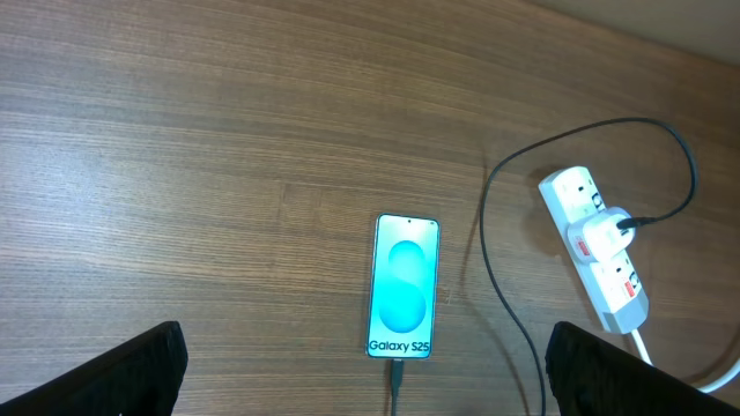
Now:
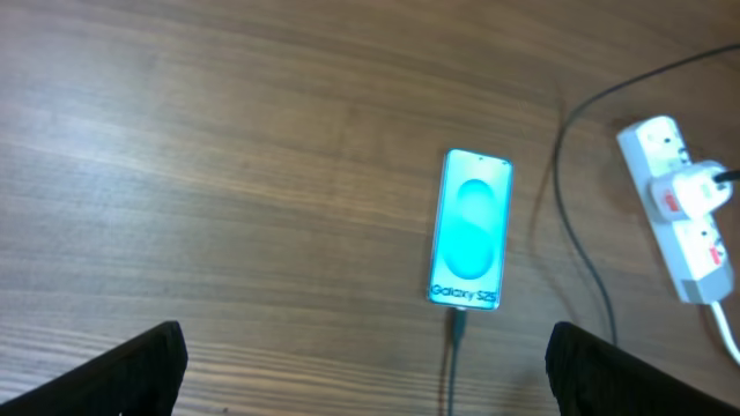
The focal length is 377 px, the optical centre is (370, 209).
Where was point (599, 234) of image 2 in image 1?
[526, 276]
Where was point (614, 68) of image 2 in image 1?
[533, 122]
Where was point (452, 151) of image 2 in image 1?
[383, 217]
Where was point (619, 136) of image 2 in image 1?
[540, 186]
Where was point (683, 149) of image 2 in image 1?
[596, 195]
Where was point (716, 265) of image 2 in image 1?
[630, 297]
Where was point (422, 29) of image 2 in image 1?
[350, 105]
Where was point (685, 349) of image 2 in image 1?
hidden
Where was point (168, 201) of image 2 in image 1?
[119, 288]
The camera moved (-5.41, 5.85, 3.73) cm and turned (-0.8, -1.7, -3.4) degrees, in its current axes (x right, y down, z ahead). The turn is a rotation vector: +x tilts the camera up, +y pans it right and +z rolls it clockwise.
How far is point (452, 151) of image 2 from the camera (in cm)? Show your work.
Match in image 1: (383, 217)
Lens distortion: small
Without the rotation = (383, 217) rotated by (0.8, 1.7, 3.4) degrees = (394, 213)
Disparity in y = 213 - 151 = 62 px
Pixels from centre = 213 - 209 = 4 px
Depth = (focal length * move down - pixels from centre * move ahead) / disparity = (377 * 5.85 - 4 * 3.73) / 62 = (2205.45 - 14.92) / 62 = 2190.53 / 62 = 35.3 cm
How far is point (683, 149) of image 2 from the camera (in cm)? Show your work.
Match in image 1: (596, 195)
Lens distortion: small
Without the rotation = (596, 195) rotated by (0.8, 1.7, 3.4) degrees = (612, 203)
Disparity in x = 612 - 683 = -71 px
Pixels from centre = 612 - 370 = 242 px
Depth = (focal length * move right - pixels from centre * move ahead) / disparity = (377 * (-5.41) - 242 * 3.73) / (-71) = (-2039.57 - 902.66) / (-71) = -2942.23 / (-71) = 41.4 cm
